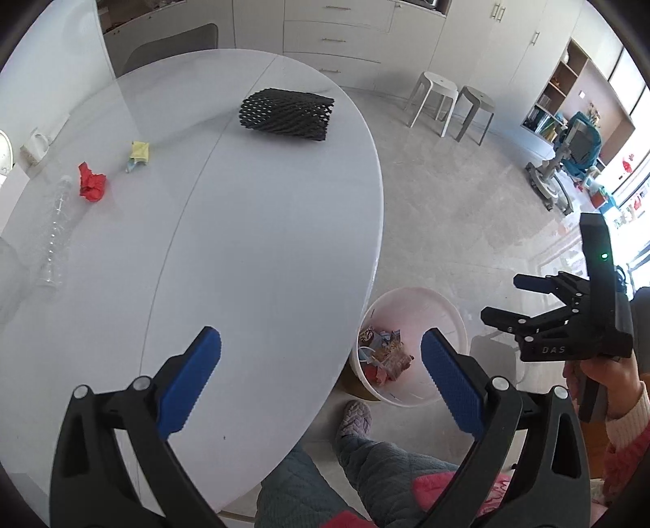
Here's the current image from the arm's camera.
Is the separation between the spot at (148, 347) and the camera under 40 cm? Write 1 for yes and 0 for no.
1
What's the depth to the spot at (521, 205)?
143.3 cm
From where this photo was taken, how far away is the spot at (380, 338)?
63.9 cm
